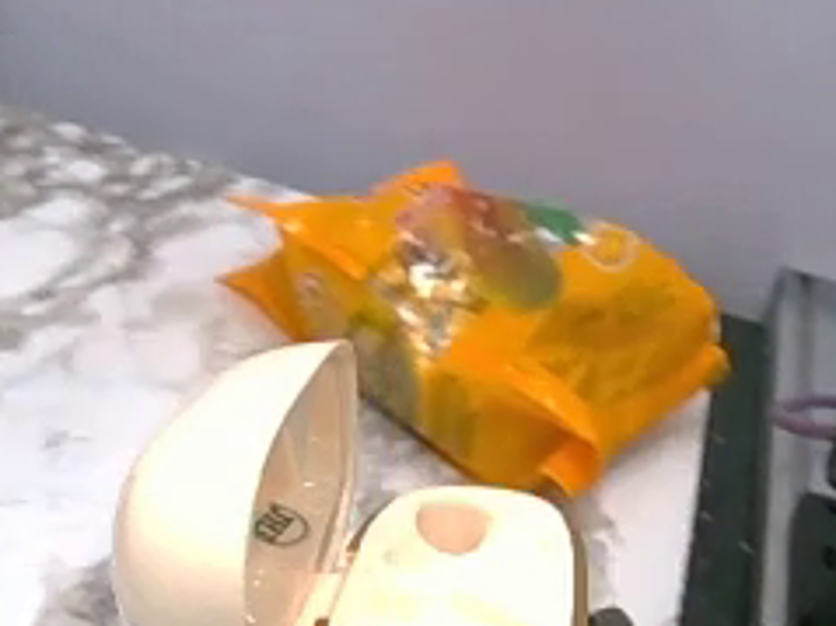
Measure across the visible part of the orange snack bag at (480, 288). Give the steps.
Physical size ≈ 11.3 cm
Edges: (386, 412), (543, 206)
Size in the image = √((543 − 386)² + (412 − 206)²) = 259 px
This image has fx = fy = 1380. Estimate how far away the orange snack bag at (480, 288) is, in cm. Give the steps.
Depth = focal length × physical size / size in the image = 1380 × 11.3 / 259 = 60.2 cm
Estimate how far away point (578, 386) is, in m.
0.564
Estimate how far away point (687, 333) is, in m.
0.609
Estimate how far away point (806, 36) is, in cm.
69.7
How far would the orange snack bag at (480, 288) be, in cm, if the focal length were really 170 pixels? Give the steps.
Depth = focal length × physical size / size in the image = 170 × 11.3 / 259 = 7.4 cm
